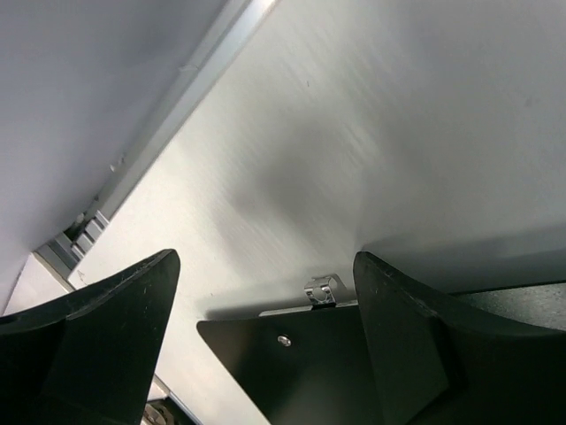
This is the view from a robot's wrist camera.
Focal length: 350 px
What's the range from the camera to pixel (x=444, y=30)? [metres] No need to be exact.
0.10 m
Could you figure out which of pixel (x=523, y=272) and pixel (x=287, y=286) is farther away?
pixel (x=287, y=286)
Where along the depth axis is pixel (x=69, y=237), counting from the camera? [metres] No need to be exact.
0.32 m
What's the z-distance of pixel (x=137, y=45) from the camera? [metres] No need to be exact.
0.16 m
